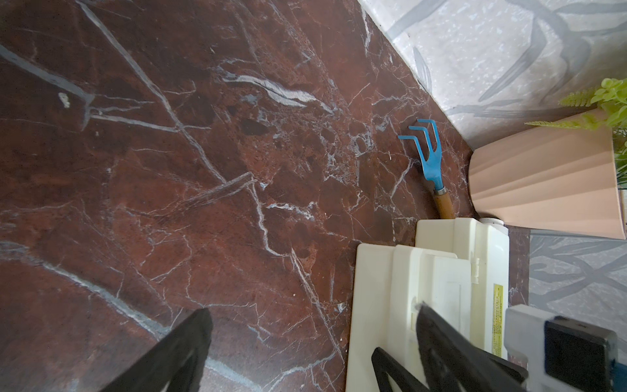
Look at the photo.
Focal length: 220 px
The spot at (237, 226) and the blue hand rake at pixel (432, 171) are 30.6 cm apart.
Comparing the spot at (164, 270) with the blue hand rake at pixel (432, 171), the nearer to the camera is the spot at (164, 270).
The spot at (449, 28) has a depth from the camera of 33.5 cm.
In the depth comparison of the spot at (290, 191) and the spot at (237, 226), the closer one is the spot at (237, 226).
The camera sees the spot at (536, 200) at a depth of 36.5 cm.
